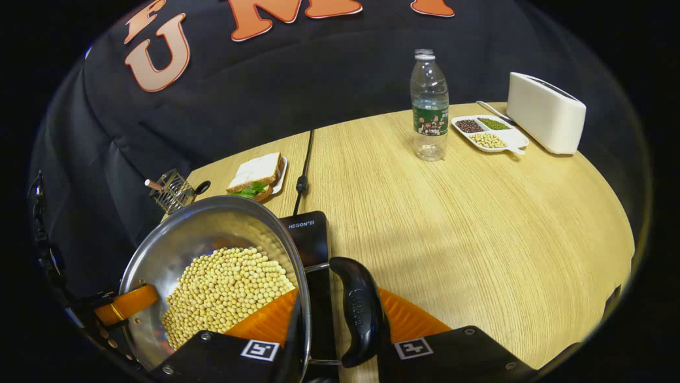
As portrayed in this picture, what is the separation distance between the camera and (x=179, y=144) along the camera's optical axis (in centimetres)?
52.6

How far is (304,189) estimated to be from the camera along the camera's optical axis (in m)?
0.331

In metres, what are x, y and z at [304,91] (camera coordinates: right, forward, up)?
(-0.093, 0.494, 0.305)

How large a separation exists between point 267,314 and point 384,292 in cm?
7.6

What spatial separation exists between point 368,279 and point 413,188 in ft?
0.704

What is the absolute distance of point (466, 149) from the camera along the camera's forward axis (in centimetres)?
33.9

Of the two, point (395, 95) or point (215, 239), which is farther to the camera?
point (395, 95)

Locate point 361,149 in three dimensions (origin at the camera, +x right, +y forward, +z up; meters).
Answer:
(0.044, 0.413, 0.097)

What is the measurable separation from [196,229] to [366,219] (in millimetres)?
223

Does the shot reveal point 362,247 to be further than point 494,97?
No

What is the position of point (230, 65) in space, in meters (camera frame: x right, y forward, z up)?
(-0.279, 0.392, 0.377)

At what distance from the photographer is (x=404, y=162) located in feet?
1.156

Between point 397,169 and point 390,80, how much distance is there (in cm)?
35.4

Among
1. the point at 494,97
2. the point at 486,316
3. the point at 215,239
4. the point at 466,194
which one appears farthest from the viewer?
the point at 494,97

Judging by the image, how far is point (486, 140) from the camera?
12.27 inches

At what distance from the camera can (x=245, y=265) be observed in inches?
7.60

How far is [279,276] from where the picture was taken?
0.572 ft

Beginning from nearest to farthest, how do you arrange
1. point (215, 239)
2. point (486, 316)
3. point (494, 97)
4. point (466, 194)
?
1. point (486, 316)
2. point (215, 239)
3. point (466, 194)
4. point (494, 97)

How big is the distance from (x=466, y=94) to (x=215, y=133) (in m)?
0.806

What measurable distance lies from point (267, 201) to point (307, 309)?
278mm

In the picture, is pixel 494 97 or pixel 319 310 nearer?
pixel 319 310

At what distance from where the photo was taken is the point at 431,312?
0.162m

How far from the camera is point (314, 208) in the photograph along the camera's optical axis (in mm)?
313
